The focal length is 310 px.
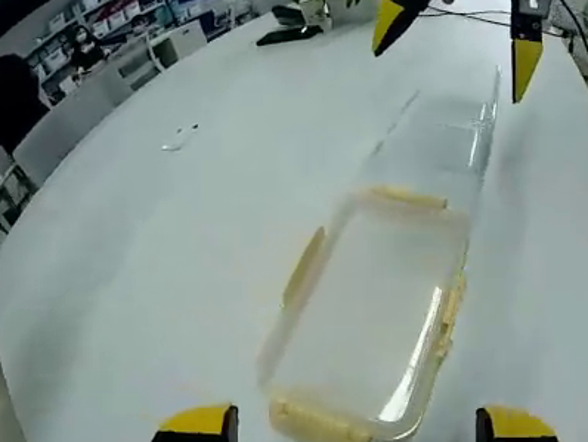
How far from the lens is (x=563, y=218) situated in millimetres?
195

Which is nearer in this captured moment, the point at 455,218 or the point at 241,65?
the point at 455,218

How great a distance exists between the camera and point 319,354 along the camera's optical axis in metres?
0.189

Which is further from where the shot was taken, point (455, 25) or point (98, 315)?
point (455, 25)

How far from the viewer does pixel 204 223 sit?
12.17 inches

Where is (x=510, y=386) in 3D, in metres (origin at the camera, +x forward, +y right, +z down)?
(0.134, 0.127, 0.098)

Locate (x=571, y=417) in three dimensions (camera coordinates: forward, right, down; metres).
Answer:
(0.103, 0.163, 0.116)

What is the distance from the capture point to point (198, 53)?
96.3 centimetres

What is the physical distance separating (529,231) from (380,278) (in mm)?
131

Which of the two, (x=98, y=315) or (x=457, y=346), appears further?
(x=98, y=315)

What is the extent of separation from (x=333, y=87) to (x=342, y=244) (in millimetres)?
294

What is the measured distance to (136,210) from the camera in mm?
377

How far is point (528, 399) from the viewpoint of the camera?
124mm

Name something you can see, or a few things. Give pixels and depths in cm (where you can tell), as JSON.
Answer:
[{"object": "clear lid", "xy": [445, 136]}, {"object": "clear plastic container", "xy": [373, 315]}, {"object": "white table", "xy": [172, 268], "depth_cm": 28.3}]

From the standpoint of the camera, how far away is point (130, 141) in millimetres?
568

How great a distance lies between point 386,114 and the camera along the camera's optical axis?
0.352 metres

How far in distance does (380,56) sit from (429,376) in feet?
1.713

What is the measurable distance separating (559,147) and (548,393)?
0.274m
